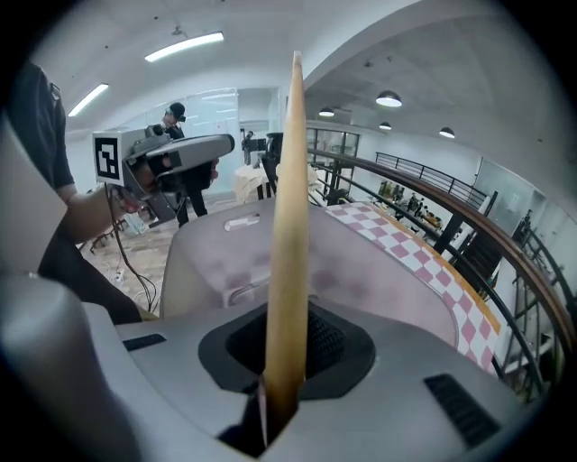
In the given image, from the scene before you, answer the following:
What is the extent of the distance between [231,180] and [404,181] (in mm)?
3678

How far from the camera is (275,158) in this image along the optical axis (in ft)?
2.73

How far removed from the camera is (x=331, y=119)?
4.21 meters

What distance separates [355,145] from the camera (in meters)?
5.29

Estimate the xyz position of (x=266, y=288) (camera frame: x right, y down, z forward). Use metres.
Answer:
(-0.062, 0.164, 0.367)

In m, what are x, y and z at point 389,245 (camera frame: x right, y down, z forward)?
(0.438, 0.067, 0.510)

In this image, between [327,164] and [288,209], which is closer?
[288,209]

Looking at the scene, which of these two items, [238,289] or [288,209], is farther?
[238,289]

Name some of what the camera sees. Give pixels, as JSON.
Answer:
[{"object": "hanger", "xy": [290, 207]}, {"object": "container", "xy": [226, 263]}]

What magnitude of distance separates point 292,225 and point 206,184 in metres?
0.19

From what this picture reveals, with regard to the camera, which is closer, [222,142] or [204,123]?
[222,142]

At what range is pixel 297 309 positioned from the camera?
0.250 ft

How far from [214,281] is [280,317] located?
1.270ft

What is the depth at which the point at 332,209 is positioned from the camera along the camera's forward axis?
739 mm

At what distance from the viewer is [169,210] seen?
0.17 metres

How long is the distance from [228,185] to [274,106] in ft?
7.73

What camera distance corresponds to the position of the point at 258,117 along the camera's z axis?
3.35 m

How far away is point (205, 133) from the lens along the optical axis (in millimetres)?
2621
